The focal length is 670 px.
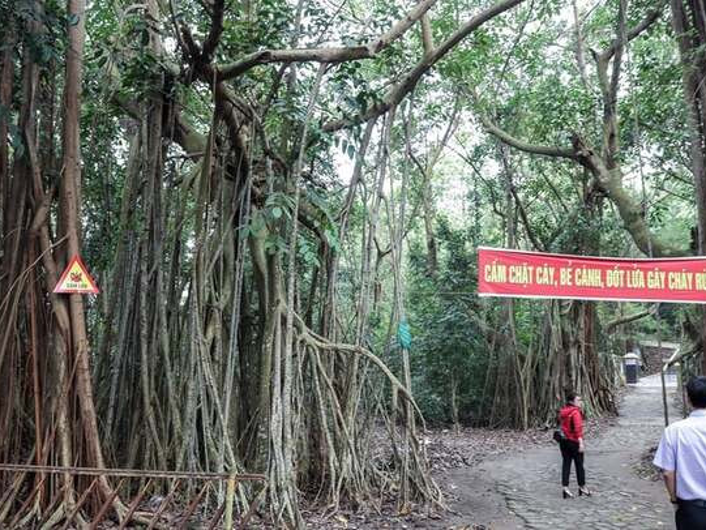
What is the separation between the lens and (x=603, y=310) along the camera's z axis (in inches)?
631

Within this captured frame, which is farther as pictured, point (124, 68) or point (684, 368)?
point (684, 368)

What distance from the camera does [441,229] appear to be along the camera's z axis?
38.9ft

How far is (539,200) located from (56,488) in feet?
34.3

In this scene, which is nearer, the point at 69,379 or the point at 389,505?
the point at 69,379

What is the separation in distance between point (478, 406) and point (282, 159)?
7.52 meters

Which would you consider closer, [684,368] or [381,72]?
[381,72]

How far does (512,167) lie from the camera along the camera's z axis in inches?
453

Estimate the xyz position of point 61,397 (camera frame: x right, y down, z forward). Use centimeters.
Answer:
(-179, 82, 414)

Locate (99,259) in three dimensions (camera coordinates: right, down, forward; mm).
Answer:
(-2215, -51, 5873)

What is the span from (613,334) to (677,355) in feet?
29.0

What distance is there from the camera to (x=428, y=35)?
232 inches

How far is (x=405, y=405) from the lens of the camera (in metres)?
5.34

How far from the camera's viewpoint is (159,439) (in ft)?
16.0

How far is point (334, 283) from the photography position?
5.61 m

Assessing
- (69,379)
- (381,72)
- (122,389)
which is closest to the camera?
(69,379)

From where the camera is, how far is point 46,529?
12.6ft

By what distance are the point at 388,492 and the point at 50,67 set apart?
4127mm

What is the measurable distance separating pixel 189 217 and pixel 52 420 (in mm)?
1901

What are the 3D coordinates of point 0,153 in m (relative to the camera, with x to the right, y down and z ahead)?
(-2.35, -0.74, 4.47)

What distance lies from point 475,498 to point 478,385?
5.96 metres

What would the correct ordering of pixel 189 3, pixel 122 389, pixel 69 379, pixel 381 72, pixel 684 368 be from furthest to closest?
pixel 684 368
pixel 381 72
pixel 189 3
pixel 122 389
pixel 69 379

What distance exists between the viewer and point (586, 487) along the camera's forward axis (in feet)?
20.2
